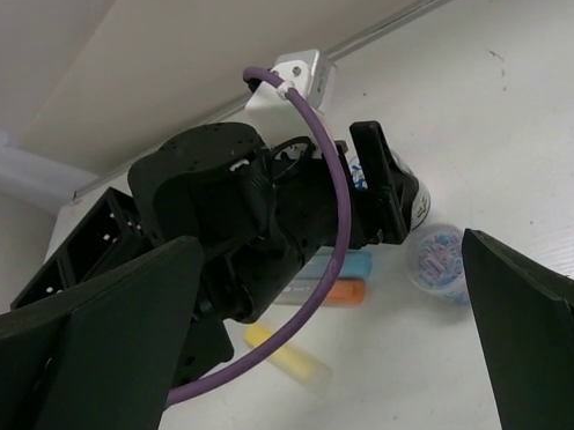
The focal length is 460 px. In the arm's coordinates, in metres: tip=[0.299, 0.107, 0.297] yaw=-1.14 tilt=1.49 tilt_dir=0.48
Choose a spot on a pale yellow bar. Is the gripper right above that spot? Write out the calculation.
Pale yellow bar: at (291, 355)
Where the gripper would land: (532, 384)
Offset right in the image ≈ -0.225 m
Offset up in the image ≈ 0.051 m
Image right, in the arm's axes = (cos(yaw), sin(yaw)) = (cos(-1.14), sin(-1.14)) = (0.418, -0.909)
Image up, in the arm's axes = (-sin(yaw), cos(yaw)) = (0.909, 0.418)
Move = offset right × image right + offset up × image up = -0.225 × (0.418, -0.909) + 0.051 × (0.909, 0.418) = (-0.048, 0.226) m
Goal = tip + move = (0.299, 0.107) + (-0.048, 0.226) = (0.251, 0.333) m
Distance to move = √((-0.048)² + 0.226²) = 0.231 m
Lined up (within 0.02 m)? 0.231 ≥ 0.02, so no
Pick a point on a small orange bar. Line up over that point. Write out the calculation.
Small orange bar: at (345, 293)
Where the gripper would land: (532, 384)
Offset right in the image ≈ -0.150 m
Offset up in the image ≈ 0.097 m
Image right, in the arm's axes = (cos(yaw), sin(yaw)) = (cos(-1.14), sin(-1.14)) = (0.418, -0.909)
Image up, in the arm's axes = (-sin(yaw), cos(yaw)) = (0.909, 0.418)
Move = offset right × image right + offset up × image up = -0.150 × (0.418, -0.909) + 0.097 × (0.909, 0.418) = (0.025, 0.177) m
Goal = tip + move = (0.299, 0.107) + (0.025, 0.177) = (0.324, 0.284) m
Distance to move = √(0.025² + 0.177²) = 0.179 m
Lined up before moving (within 0.02 m)? 0.179 ≥ 0.02, so no
